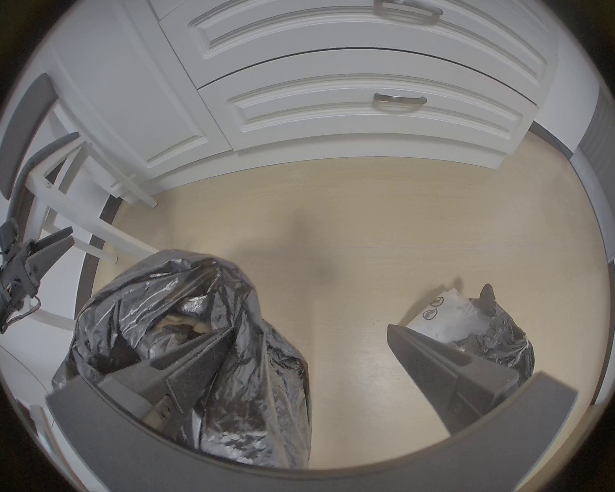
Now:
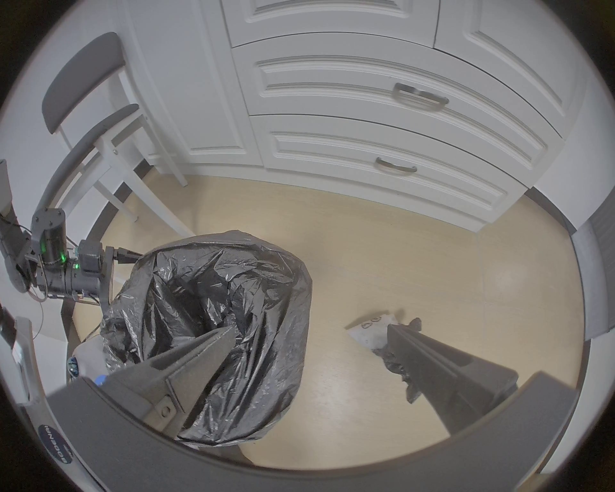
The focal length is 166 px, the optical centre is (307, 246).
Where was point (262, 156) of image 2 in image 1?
[227, 137]
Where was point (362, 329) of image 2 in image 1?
[426, 321]
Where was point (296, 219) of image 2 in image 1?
[291, 202]
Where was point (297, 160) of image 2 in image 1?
[271, 127]
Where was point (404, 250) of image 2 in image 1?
[435, 205]
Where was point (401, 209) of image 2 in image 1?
[413, 158]
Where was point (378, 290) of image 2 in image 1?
[424, 262]
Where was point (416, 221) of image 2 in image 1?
[434, 168]
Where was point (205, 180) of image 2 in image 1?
[174, 192]
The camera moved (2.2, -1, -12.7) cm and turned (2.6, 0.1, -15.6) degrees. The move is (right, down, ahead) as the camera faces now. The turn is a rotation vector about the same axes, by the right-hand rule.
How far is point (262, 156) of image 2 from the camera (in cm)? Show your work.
Match in image 1: (227, 137)
Lens distortion: too large to triangulate
Estimated depth ≈ 48.3 cm
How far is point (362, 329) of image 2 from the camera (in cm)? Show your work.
Match in image 1: (426, 321)
Lens distortion: too large to triangulate
Estimated depth ≈ 32.6 cm
